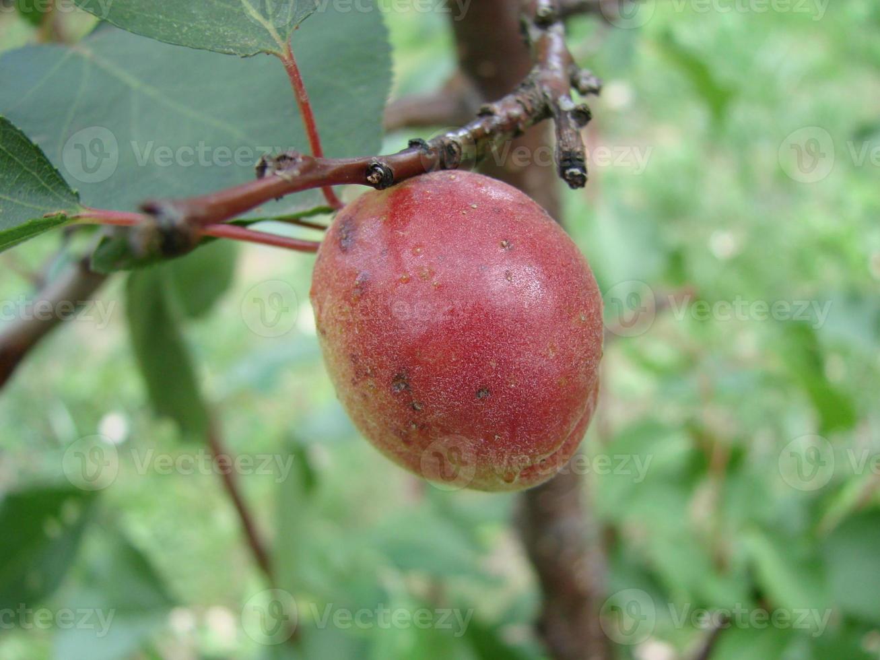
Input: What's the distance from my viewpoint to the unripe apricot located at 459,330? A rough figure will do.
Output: approximately 6 inches
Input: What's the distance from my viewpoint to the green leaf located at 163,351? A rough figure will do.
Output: approximately 9 inches
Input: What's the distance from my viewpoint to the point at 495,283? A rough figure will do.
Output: approximately 6 inches
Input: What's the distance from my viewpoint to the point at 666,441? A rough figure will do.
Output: approximately 12 inches
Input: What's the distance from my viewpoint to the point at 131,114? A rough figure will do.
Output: approximately 7 inches
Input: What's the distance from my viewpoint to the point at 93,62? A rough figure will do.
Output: approximately 7 inches
